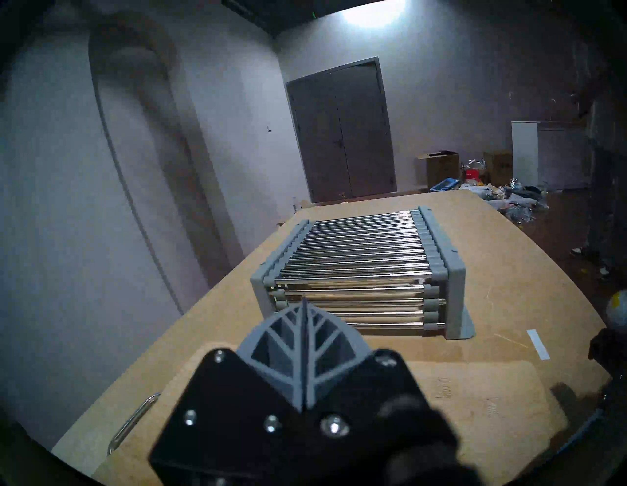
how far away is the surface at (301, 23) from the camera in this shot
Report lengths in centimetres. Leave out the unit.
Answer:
345
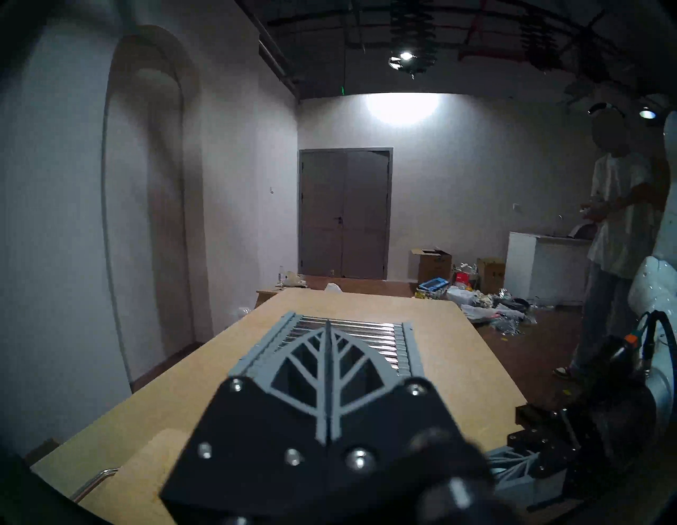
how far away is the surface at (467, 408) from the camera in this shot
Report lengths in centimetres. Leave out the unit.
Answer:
35
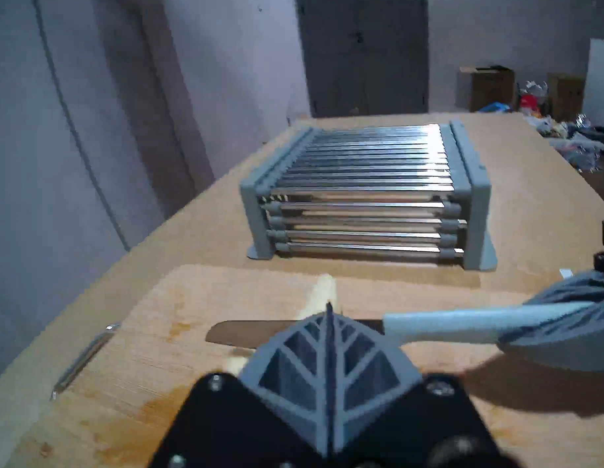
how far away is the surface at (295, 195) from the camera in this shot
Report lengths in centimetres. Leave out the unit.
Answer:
31
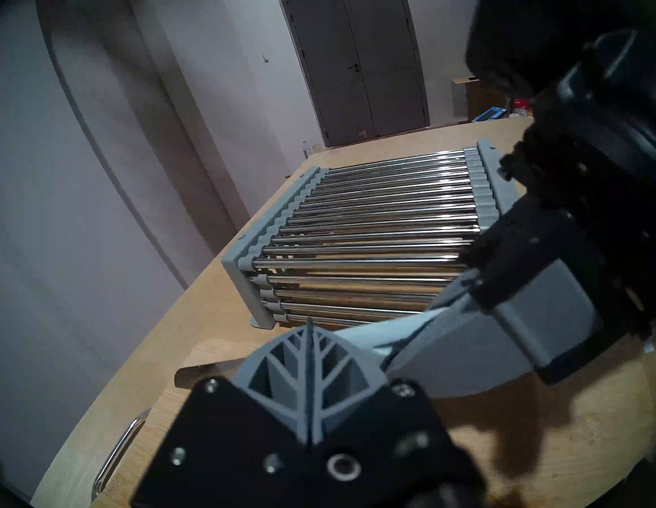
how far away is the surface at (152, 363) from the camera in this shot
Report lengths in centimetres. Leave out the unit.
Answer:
27
